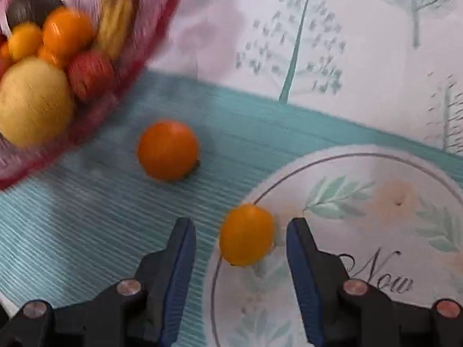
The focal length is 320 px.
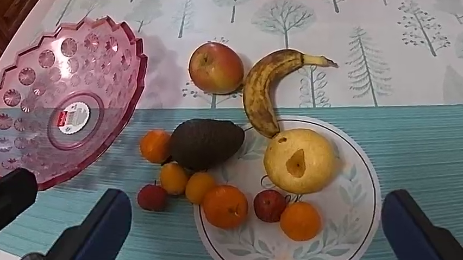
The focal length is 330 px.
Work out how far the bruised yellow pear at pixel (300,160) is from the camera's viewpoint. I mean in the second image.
about 322 millimetres

